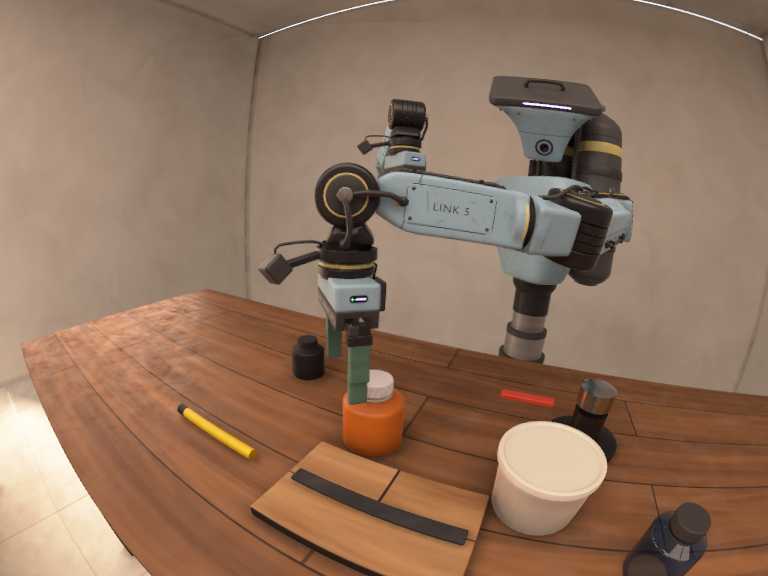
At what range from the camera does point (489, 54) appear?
2.03 metres

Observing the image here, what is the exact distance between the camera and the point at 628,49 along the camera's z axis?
1.56 m

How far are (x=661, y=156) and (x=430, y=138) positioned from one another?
1747mm

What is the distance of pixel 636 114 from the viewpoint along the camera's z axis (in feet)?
5.53

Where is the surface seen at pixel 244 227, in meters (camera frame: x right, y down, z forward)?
(-1.497, -0.649, 3.385)

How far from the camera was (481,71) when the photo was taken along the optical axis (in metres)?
2.10

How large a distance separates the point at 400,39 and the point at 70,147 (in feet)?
8.88

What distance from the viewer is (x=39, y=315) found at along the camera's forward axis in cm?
150.5

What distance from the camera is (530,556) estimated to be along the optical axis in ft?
0.79

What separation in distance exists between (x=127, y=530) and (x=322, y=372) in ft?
1.38

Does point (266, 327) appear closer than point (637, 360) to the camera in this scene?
Yes

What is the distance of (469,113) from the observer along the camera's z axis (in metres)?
2.22

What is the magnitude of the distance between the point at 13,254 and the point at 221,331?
7.122 ft

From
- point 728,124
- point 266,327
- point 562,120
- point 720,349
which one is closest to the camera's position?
point 562,120

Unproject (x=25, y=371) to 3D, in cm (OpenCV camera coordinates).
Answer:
(-256.8, 59.8, 138.5)

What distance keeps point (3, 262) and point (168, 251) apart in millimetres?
1496

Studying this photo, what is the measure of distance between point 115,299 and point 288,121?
2.23 m

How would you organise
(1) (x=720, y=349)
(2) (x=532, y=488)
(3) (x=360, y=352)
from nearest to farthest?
(2) (x=532, y=488) < (3) (x=360, y=352) < (1) (x=720, y=349)

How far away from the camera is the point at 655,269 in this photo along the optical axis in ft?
6.10

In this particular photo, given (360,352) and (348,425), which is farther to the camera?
(348,425)

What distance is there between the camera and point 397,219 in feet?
1.13

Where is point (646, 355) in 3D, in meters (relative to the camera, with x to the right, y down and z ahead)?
(1.975, 0.508, 1.979)

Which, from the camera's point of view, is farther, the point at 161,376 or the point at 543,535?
the point at 161,376
